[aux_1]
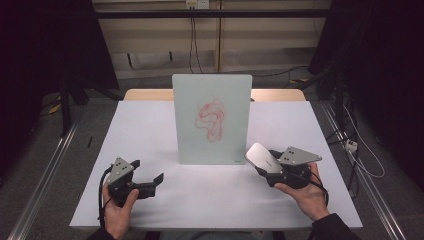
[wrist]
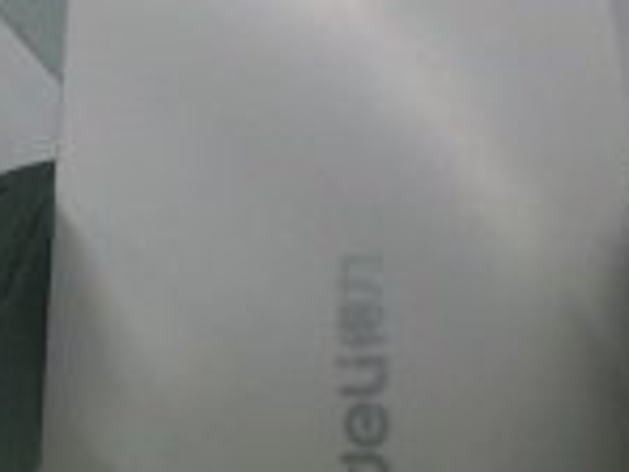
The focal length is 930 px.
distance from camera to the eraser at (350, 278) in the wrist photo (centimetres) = 8.6
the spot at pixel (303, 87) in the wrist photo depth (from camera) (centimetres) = 9.0
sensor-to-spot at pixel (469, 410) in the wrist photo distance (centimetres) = 8.4
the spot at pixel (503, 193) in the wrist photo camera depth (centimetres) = 8.9
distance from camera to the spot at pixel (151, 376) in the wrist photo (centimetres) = 8.5
